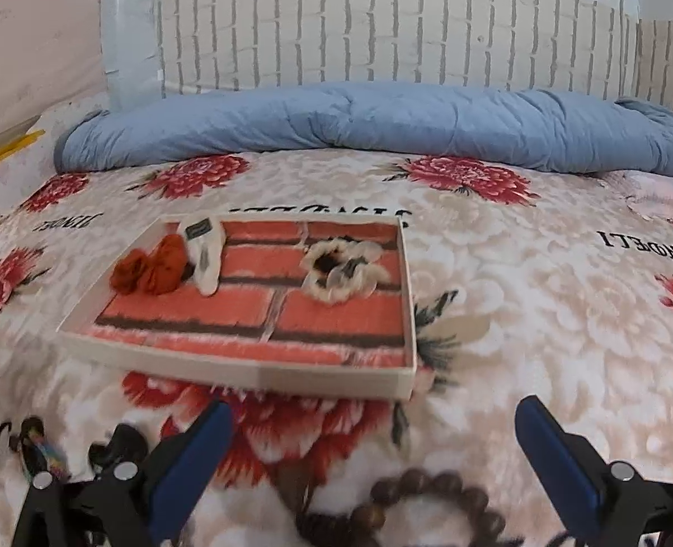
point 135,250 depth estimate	320 mm.
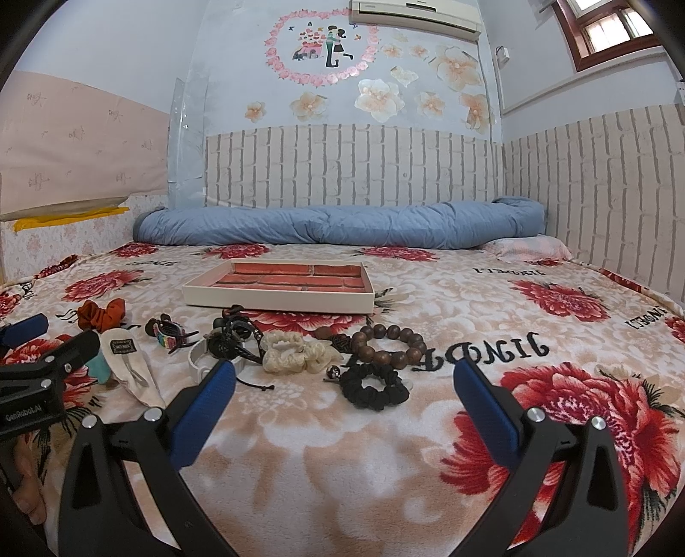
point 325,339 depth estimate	331 mm.
